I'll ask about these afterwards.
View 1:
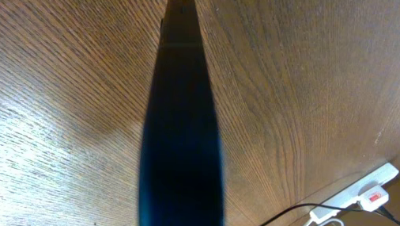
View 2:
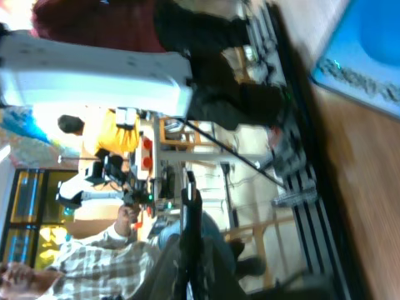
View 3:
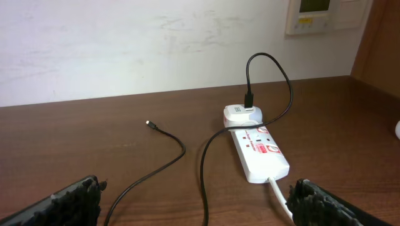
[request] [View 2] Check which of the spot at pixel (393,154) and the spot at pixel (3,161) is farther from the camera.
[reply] spot at pixel (3,161)
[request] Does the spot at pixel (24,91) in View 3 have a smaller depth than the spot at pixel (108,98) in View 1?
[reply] No.
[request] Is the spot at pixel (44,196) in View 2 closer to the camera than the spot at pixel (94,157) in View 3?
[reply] No.
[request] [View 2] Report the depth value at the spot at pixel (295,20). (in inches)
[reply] 16.2
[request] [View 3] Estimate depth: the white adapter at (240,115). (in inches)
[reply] 14.5
